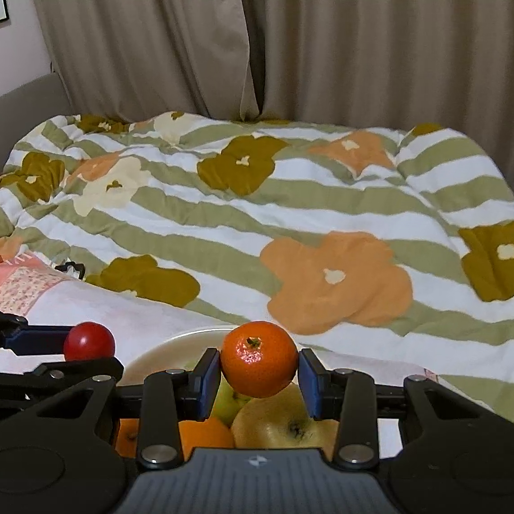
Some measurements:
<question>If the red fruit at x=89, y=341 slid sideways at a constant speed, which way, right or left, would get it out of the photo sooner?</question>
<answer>left</answer>
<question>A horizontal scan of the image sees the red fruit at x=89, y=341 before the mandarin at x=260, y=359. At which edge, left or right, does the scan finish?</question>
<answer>right</answer>
